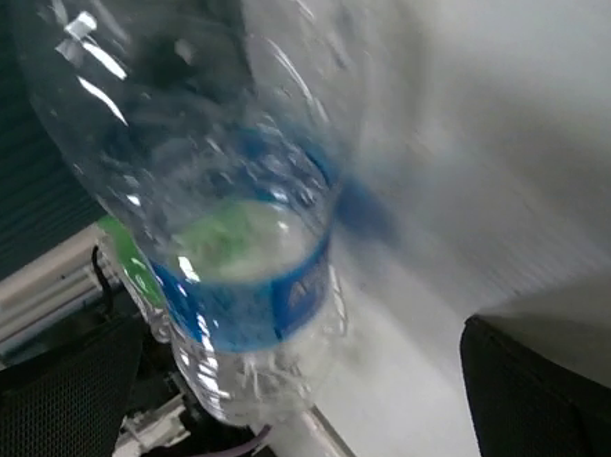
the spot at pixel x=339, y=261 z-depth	197 millimetres
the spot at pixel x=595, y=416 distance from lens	77 millimetres
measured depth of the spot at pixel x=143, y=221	132 millimetres
